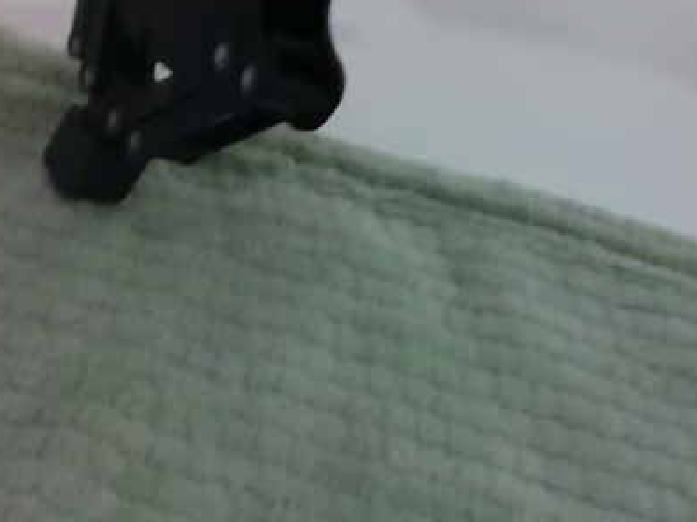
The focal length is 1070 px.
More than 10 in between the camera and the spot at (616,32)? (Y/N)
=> Y
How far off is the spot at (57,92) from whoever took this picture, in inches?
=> 11.5 in
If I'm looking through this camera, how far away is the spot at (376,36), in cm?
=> 34.8 cm
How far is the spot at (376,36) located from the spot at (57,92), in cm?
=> 10.6 cm
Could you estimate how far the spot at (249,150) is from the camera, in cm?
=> 29.2 cm
